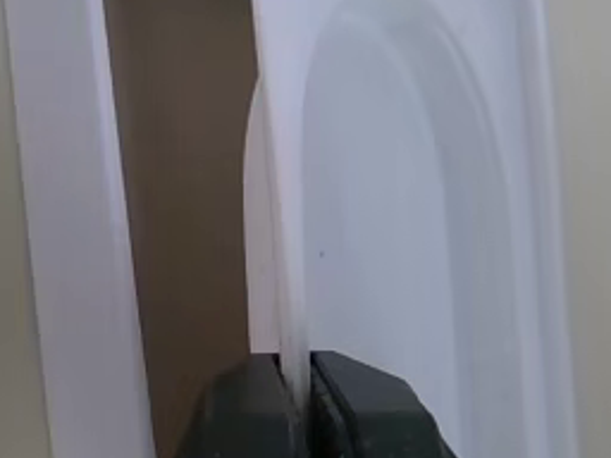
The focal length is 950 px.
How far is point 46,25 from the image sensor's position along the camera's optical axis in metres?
0.124

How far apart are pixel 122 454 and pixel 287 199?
37mm

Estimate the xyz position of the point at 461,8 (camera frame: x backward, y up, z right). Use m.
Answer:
(-0.183, 0.041, 0.029)

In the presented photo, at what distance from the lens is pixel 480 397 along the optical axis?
17.9cm

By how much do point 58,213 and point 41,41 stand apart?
0.077ft

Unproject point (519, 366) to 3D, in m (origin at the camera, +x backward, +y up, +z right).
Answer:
(-0.186, -0.027, 0.041)

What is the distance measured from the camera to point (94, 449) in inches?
4.59

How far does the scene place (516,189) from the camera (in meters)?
0.191

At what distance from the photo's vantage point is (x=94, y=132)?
0.118 metres

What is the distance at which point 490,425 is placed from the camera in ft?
0.592

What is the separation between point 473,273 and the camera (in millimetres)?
179

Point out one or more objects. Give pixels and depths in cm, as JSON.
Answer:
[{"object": "flat white insert", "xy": [430, 180], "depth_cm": 17.2}]

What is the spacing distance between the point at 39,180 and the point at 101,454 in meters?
0.038

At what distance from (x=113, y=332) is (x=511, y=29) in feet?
0.400

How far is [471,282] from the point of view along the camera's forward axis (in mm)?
178
